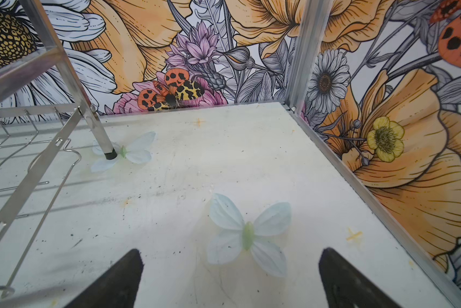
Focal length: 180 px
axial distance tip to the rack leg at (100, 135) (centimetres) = 19.3
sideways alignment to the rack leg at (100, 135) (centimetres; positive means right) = -19.0
